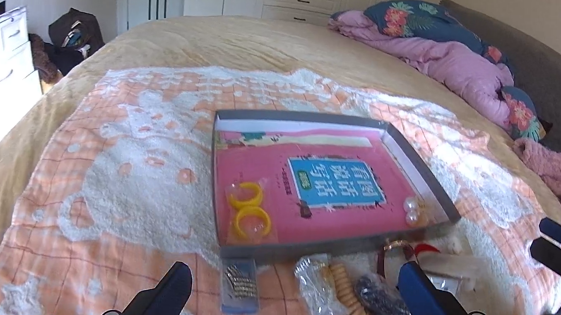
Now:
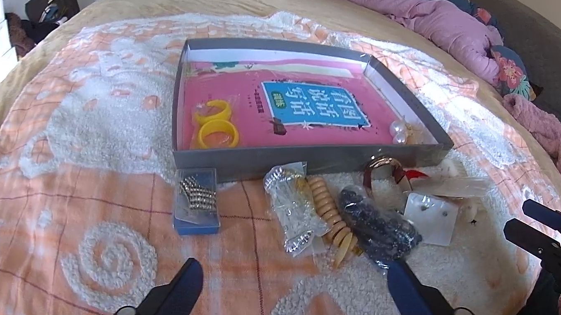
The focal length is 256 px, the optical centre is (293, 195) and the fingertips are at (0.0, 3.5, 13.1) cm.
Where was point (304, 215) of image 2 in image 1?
[327, 300]
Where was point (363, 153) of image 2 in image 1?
[379, 236]
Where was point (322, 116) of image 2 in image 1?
[343, 196]
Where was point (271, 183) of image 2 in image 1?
[300, 271]
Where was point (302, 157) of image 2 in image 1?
[326, 247]
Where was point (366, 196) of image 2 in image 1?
[379, 283]
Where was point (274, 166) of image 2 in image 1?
[303, 256]
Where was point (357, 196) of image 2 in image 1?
[372, 283]
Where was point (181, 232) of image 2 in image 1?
[225, 312]
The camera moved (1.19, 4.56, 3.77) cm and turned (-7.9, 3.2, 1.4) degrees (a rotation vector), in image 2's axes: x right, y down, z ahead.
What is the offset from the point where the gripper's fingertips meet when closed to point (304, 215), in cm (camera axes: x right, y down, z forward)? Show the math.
Match in image 1: (327, 300)
Lens distortion: too large to triangulate
Depth by eye: about 17.7 cm
Right of the camera = (x - centre x) * depth / focal length = (304 - 293) * 17.7 / 256 = 0.8 cm
Down from the camera = (y - centre y) * depth / focal length = (215 - 195) * 17.7 / 256 = 1.4 cm
From the fingertips = (right, down, depth) - fingertips = (0.8, 1.4, 17.7) - (0.0, 3.5, 13.1) = (0.8, -2.1, 4.6) cm
Between the fingers? no
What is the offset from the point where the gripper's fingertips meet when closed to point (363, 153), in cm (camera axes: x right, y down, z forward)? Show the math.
Match in image 1: (379, 236)
Lens distortion: too large to triangulate
Depth by eye: about 22.1 cm
Right of the camera: about 6.2 cm
Down from the camera: about -3.8 cm
From the fingertips = (right, down, depth) - fingertips = (6.2, -3.8, 22.1) - (0.0, 3.5, 13.1) = (6.2, -7.3, 9.0) cm
Between the fingers? no
